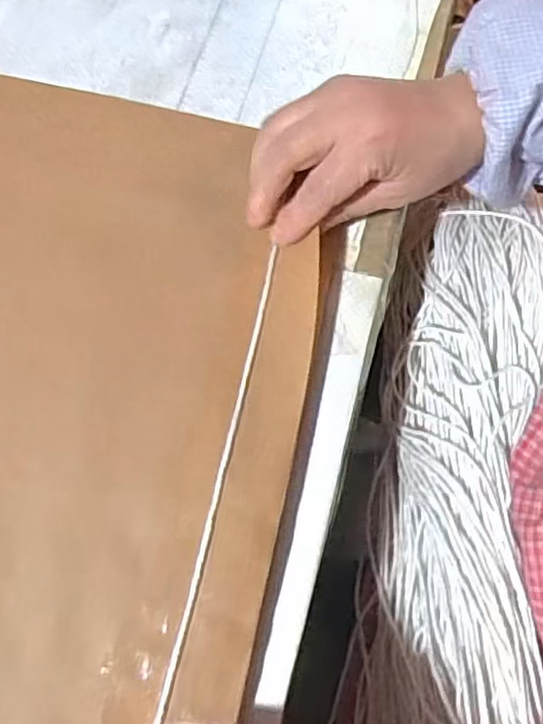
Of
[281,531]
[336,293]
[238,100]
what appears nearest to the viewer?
[281,531]

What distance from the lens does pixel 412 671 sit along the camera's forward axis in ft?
1.18

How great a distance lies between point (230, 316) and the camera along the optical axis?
0.34 meters

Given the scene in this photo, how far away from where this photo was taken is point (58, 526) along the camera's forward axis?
0.31m

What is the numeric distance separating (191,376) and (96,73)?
224 millimetres

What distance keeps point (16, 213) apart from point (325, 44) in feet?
0.69

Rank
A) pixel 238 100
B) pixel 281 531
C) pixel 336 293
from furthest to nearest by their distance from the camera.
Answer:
pixel 238 100
pixel 336 293
pixel 281 531

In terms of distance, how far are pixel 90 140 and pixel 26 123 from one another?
0.117 ft

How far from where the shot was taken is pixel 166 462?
1.027 ft

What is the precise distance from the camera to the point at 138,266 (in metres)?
0.34

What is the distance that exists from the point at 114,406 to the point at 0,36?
0.28 metres

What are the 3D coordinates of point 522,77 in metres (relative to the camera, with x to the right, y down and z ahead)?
(0.115, -0.131, 0.270)

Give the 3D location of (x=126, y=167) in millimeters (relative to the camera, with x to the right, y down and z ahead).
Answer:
(-77, -107, 356)

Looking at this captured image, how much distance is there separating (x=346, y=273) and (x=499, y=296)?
0.11 metres

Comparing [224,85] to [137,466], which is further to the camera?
[224,85]

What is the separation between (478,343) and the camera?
38.2 centimetres

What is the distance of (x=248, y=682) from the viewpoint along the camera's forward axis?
301 mm

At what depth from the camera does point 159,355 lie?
0.33m

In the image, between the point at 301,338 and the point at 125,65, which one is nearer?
the point at 301,338

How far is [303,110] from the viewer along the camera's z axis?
30.6 centimetres

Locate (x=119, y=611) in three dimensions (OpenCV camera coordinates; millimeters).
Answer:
(-58, 98, 300)

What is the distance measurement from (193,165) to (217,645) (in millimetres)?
232

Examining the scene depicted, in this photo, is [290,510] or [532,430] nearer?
[290,510]
